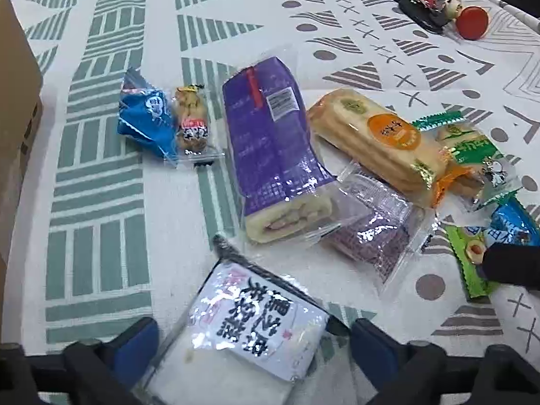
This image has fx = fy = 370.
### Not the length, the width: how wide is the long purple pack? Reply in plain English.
Measured across, the long purple pack comes to 4.1 cm.

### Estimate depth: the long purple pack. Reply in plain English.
The image puts the long purple pack at a depth of 17.3 cm.

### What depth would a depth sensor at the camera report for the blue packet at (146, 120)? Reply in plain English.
The blue packet at (146, 120) appears at a camera distance of 19.0 cm.

